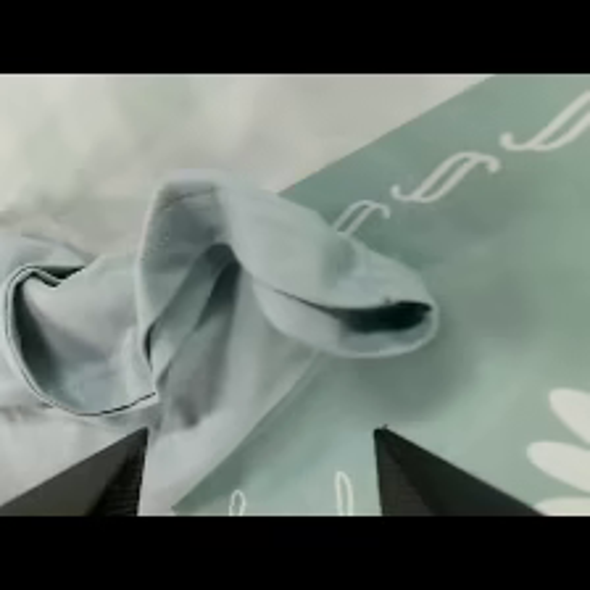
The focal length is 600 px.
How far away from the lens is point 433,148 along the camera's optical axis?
183 millimetres

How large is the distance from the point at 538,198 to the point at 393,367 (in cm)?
7.6

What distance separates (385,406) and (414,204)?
3.01 inches

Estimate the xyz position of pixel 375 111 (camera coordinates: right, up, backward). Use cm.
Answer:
(3.8, 6.8, -19.0)

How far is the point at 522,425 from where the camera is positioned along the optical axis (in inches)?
7.65

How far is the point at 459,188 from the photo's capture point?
0.183m

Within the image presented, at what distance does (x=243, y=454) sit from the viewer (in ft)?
0.922

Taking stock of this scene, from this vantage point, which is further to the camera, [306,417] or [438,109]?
[306,417]

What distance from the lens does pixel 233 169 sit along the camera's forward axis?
0.768 feet

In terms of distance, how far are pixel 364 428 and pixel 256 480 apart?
0.243ft

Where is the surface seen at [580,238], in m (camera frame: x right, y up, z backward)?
(0.090, 0.025, -0.168)

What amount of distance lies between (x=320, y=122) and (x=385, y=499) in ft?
0.409

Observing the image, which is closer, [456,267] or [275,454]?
[456,267]

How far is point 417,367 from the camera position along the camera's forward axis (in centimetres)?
21.2

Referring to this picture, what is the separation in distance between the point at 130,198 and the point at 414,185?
0.453 ft

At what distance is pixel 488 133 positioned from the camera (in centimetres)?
17.2

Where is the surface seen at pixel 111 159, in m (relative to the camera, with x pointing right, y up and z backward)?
(-0.065, 0.076, -0.274)

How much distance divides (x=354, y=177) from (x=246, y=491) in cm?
16.3

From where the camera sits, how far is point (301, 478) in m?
0.269

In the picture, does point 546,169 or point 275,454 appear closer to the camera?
point 546,169

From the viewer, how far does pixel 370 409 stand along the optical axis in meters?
0.231
